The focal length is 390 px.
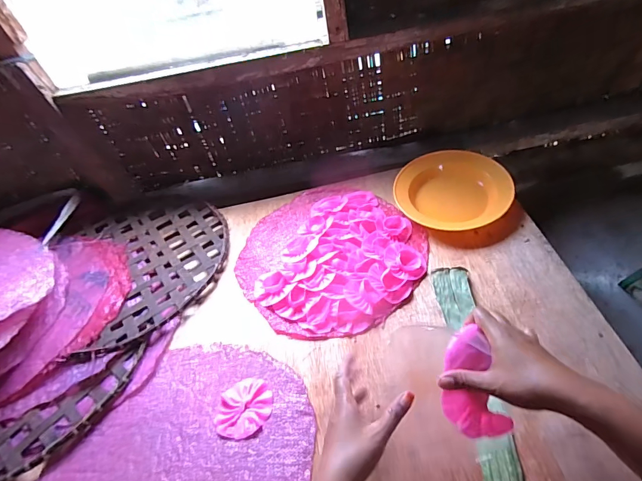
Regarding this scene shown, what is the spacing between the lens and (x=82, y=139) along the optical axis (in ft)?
2.71

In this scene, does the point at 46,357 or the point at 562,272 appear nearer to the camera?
the point at 562,272

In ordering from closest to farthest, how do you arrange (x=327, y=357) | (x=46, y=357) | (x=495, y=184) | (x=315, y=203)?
(x=327, y=357)
(x=46, y=357)
(x=495, y=184)
(x=315, y=203)

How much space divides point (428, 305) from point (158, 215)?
602mm

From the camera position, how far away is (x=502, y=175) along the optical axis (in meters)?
0.72

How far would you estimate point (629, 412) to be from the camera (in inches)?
12.06

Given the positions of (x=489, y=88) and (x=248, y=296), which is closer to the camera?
(x=248, y=296)

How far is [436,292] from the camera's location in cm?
61.6

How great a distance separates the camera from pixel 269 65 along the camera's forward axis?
0.75m

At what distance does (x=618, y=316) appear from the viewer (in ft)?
2.22

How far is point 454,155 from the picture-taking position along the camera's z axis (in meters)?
0.76

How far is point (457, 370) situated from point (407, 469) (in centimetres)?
15.4

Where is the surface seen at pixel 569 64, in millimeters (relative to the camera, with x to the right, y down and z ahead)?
(597, -422, 876)

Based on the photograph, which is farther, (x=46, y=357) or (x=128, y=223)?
(x=128, y=223)

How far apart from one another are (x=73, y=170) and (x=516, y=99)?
3.538ft

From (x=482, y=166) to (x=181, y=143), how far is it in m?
0.67

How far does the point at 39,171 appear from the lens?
0.99 metres

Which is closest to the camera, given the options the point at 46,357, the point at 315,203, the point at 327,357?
the point at 327,357

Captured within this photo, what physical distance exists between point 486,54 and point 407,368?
0.69m

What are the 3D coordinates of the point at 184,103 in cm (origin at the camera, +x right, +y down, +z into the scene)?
(-29.1, -29.6, 86.9)

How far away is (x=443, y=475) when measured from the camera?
44.7 centimetres

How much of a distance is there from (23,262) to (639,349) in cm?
109.5

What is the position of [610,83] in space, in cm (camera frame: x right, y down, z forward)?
(74.1, -40.2, 92.5)
